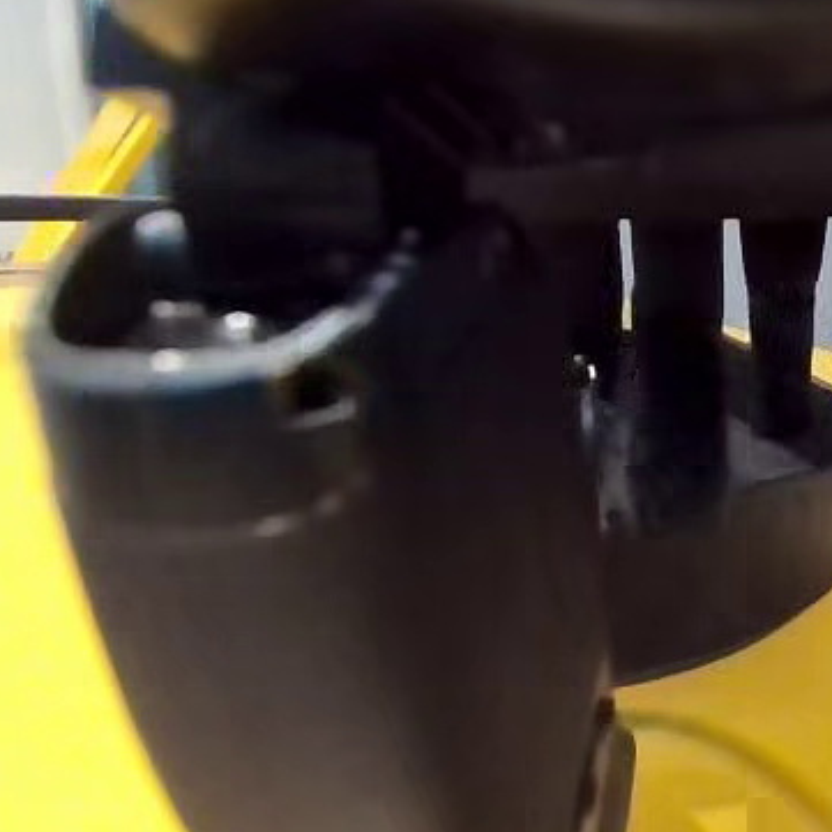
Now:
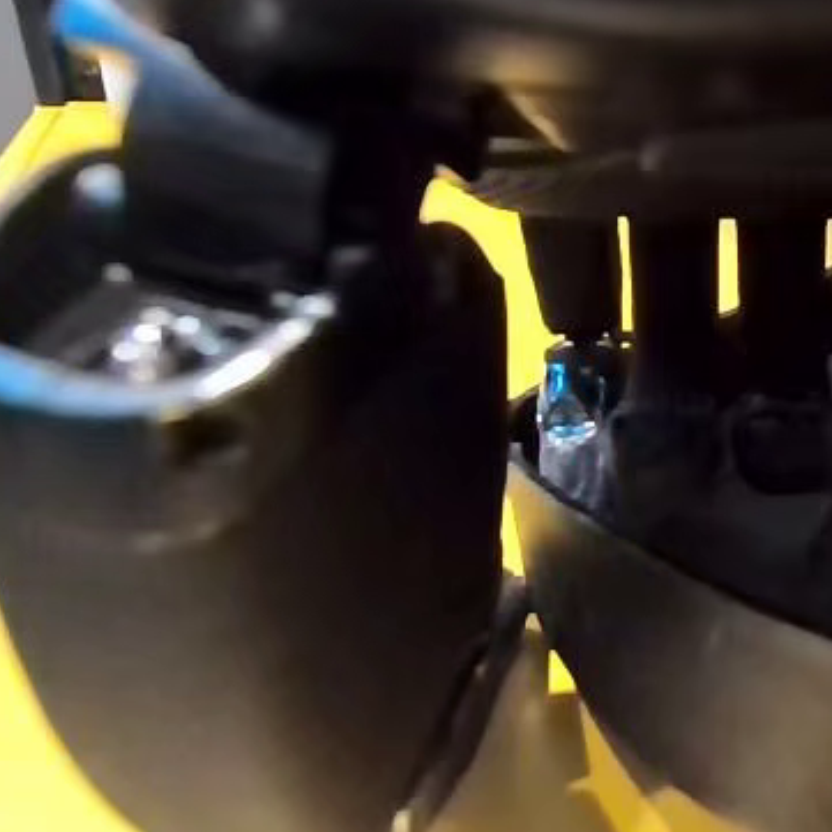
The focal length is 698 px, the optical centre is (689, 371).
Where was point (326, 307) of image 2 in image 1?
moved
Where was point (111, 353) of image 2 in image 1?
moved
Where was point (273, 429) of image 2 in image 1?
on the gripper
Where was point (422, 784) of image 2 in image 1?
on the gripper
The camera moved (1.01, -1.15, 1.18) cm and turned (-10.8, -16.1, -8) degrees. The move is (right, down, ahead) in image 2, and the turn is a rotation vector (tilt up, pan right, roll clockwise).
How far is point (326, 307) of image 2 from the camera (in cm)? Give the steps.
Match in image 1: it moved, so can't triangulate
Estimated depth ≈ 4.9 cm
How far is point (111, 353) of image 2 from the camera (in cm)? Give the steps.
Match in image 1: it moved, so can't triangulate
Estimated depth ≈ 4.5 cm
